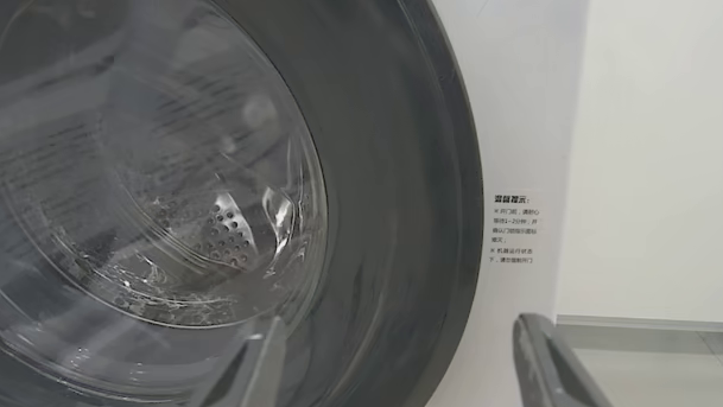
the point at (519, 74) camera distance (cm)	35.4
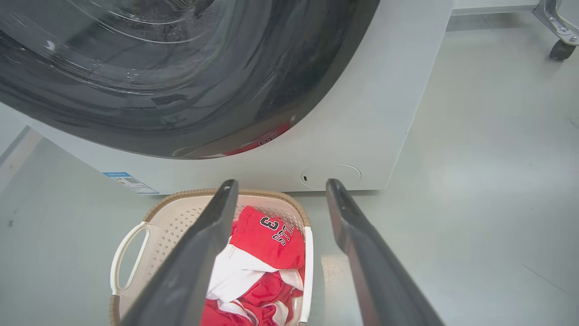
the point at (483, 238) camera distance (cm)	39.5
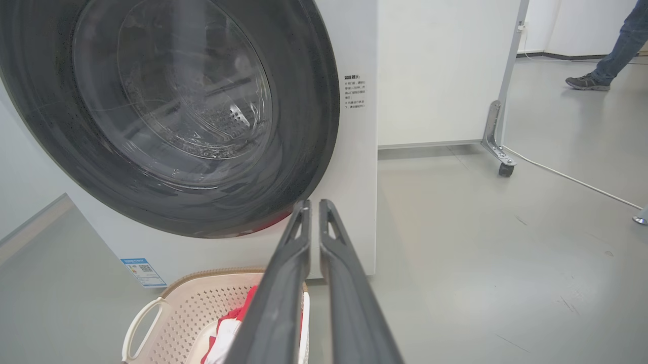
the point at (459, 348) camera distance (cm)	47.0
